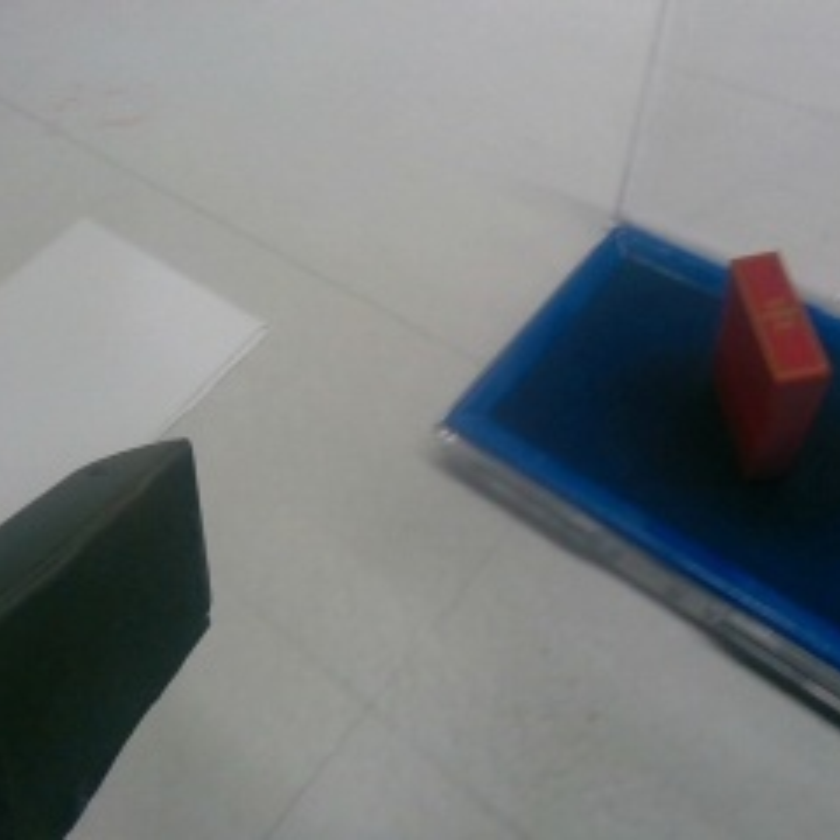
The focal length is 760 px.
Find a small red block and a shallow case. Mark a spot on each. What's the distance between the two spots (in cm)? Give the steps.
Small red block: pixel (768, 358), depth ≈ 14.5 cm
Shallow case: pixel (645, 509), depth ≈ 17.8 cm
Offset in the image plane ≈ 3.7 cm
Depth offset = 17.8 - 14.5 = 3.3 cm
Distance = √(offset in the image plane² + depth offset²) = √(3.7² + 3.3²) = 5.0 cm
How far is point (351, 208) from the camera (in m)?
0.269
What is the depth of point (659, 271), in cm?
21.6
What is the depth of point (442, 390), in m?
0.222
